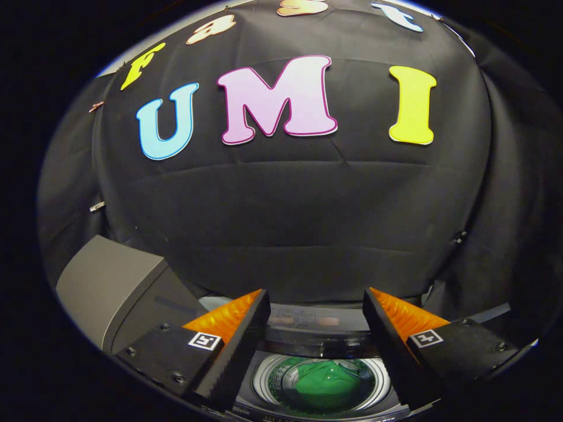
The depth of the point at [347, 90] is 16.1 inches.
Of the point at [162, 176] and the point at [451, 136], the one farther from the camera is the point at [162, 176].
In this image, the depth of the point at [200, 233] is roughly 28.3 inches.
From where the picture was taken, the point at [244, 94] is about 18.3 inches away.
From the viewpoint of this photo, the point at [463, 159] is 15.8 inches away.
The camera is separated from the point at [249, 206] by 24.6 inches.
